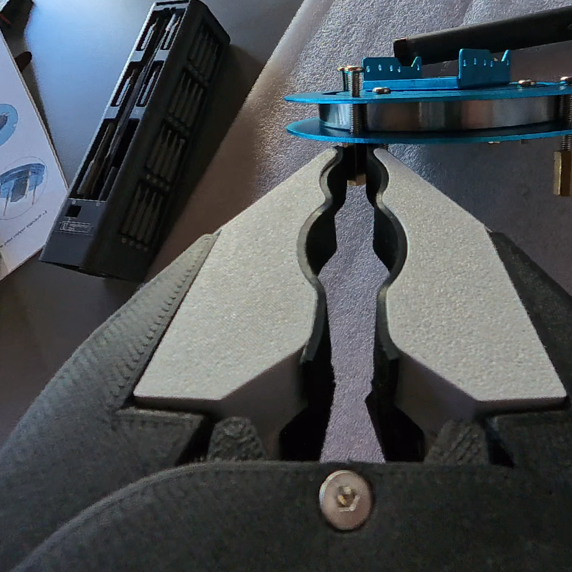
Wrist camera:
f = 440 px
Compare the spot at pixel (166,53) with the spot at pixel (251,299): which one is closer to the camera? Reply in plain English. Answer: Of the spot at pixel (166,53) and the spot at pixel (251,299), nearest the camera position is the spot at pixel (251,299).
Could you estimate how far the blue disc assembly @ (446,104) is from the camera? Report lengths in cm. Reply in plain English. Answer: The estimated depth of the blue disc assembly @ (446,104) from the camera is 11.3cm.
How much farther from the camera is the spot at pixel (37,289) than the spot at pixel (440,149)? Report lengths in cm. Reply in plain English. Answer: Compared with the spot at pixel (440,149), the spot at pixel (37,289) is farther from the lens by 9.5cm.
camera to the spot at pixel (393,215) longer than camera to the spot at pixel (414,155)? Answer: no
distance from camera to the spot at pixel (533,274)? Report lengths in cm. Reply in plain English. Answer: The spot at pixel (533,274) is at a depth of 8.0cm.
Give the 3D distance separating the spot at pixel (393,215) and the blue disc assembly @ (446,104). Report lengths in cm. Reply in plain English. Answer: Straight-line distance, the spot at pixel (393,215) to the blue disc assembly @ (446,104): 4.4cm.
